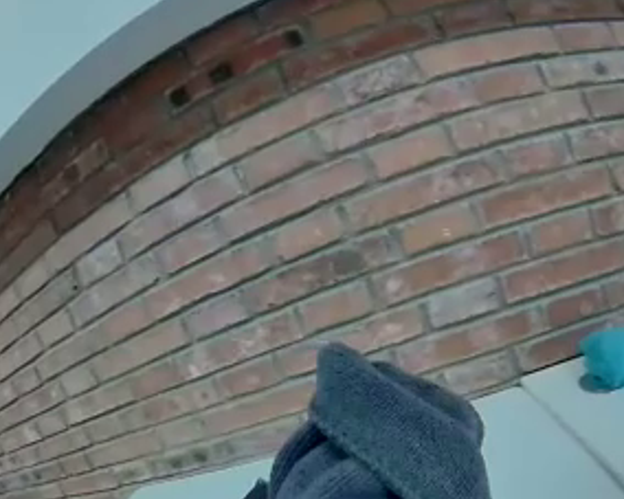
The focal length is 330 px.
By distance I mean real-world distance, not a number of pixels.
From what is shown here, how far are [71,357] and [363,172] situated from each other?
2.143 feet

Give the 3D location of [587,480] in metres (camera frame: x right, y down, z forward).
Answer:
(0.287, 0.203, 0.220)

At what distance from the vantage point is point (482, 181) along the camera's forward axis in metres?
0.480

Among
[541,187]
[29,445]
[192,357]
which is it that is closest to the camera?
[541,187]

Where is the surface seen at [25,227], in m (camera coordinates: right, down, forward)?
(-0.586, -0.090, 0.588)

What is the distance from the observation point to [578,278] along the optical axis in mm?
454

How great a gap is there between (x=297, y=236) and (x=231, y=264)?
11.3cm

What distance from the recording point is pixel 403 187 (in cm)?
49.4

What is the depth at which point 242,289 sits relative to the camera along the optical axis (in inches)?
20.58

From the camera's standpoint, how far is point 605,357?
1.163 feet

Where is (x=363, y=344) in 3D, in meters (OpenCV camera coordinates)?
(0.081, 0.142, 0.494)

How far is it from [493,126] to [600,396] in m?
0.406

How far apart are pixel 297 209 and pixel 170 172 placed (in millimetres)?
221

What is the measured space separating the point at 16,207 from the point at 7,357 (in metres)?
0.355

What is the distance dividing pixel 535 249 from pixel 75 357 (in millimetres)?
855

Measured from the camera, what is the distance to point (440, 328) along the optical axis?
481 mm

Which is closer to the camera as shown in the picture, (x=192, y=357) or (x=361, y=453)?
(x=361, y=453)

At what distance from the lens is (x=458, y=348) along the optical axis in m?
0.476

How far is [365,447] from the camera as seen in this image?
0.083 m

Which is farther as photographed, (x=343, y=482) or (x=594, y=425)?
(x=594, y=425)

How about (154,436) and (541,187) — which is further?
(154,436)

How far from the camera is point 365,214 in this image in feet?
1.641

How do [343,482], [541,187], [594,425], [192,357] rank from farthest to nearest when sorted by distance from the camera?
[192,357]
[541,187]
[594,425]
[343,482]
